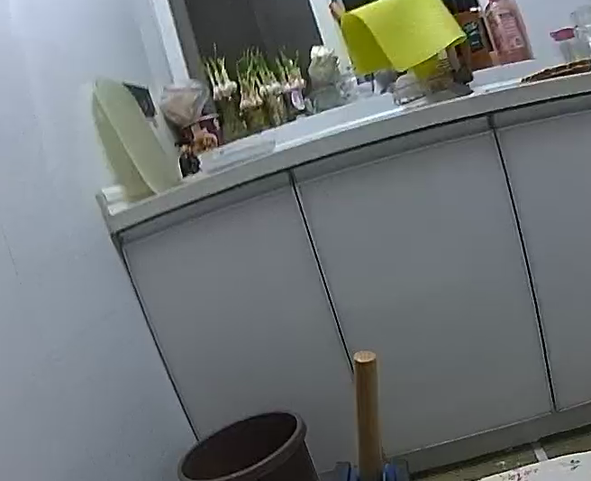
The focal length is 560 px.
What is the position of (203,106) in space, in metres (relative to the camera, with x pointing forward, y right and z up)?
(1.607, -0.278, 0.402)

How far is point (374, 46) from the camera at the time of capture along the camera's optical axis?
47.71 inches

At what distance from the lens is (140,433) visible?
38.54 inches

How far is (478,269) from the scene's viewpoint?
1.026 meters

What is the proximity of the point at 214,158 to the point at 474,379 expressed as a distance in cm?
92.2

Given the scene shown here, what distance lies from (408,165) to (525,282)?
1.057 ft

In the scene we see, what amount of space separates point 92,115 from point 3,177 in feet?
1.262

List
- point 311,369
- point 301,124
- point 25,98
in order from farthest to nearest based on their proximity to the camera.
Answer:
point 301,124 → point 311,369 → point 25,98

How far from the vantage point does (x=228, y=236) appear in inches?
42.99

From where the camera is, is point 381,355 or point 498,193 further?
point 381,355

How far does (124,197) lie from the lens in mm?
1179

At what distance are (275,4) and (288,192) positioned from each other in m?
0.888

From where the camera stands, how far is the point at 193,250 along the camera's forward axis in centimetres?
110.6

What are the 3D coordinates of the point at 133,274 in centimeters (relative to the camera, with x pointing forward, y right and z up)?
(113.5, -34.1, -6.2)

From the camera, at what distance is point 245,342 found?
3.674ft

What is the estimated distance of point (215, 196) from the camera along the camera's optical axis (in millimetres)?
1083

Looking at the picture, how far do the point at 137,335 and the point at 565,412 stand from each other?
3.009 ft

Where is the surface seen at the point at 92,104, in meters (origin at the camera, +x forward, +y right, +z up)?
(1.175, -0.460, 0.318)

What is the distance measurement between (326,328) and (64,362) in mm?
510

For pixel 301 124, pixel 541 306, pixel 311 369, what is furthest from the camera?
pixel 301 124

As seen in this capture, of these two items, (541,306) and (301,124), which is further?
(301,124)

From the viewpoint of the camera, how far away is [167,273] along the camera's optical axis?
1.123 m

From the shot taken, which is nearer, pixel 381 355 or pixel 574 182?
pixel 574 182
